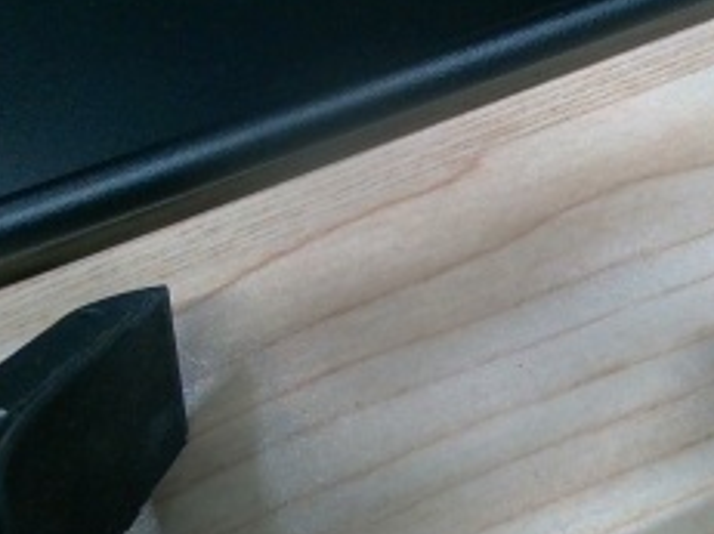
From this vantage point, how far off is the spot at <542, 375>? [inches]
roughly 4.6 inches
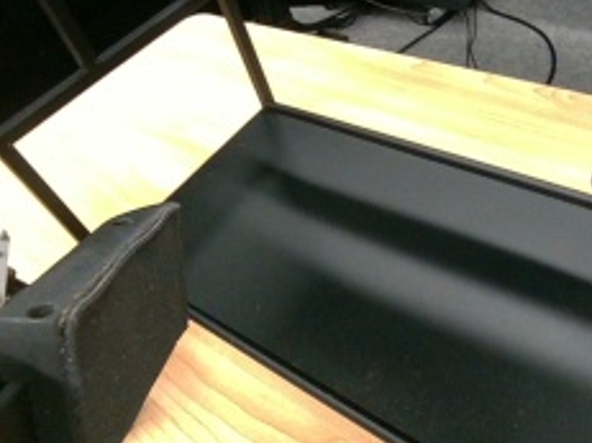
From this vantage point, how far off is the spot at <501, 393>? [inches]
roughly 10.9 inches
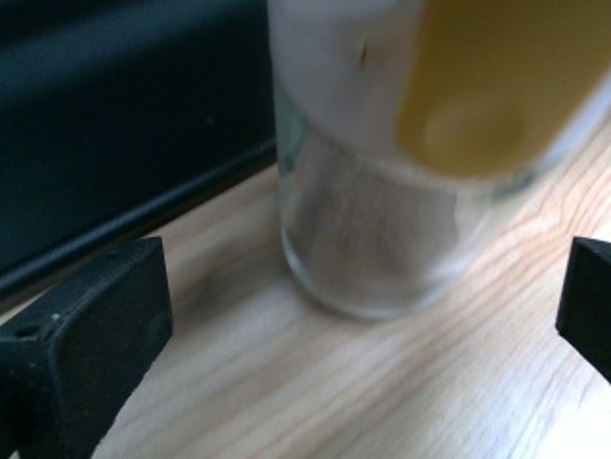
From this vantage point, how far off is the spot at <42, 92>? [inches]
roughly 7.5 inches
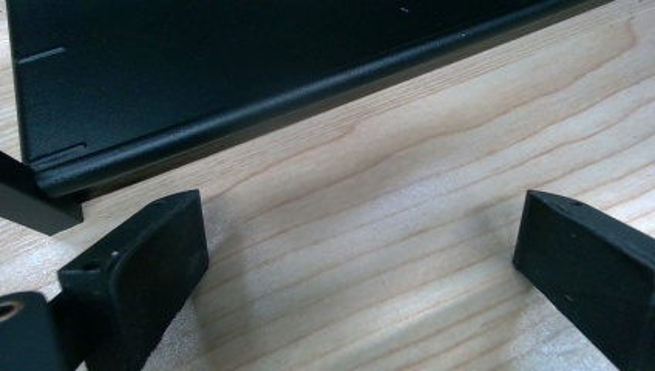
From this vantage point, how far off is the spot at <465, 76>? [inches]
roughly 6.0 inches
